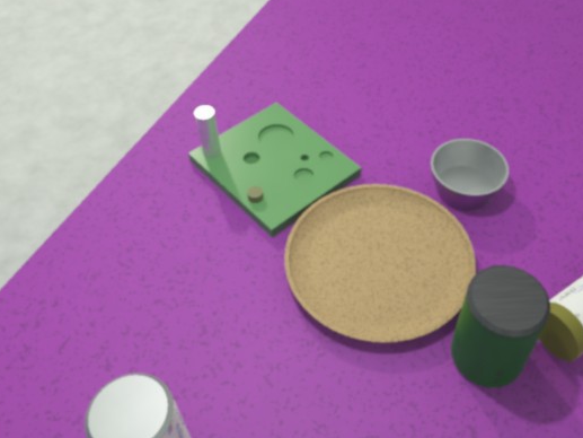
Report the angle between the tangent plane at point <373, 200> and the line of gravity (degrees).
66 deg
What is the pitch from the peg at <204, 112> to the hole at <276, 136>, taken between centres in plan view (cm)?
8.4 centimeters
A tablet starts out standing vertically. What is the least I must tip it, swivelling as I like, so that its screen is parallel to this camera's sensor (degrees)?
51 deg
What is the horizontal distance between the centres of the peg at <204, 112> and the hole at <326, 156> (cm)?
14.5 centimeters
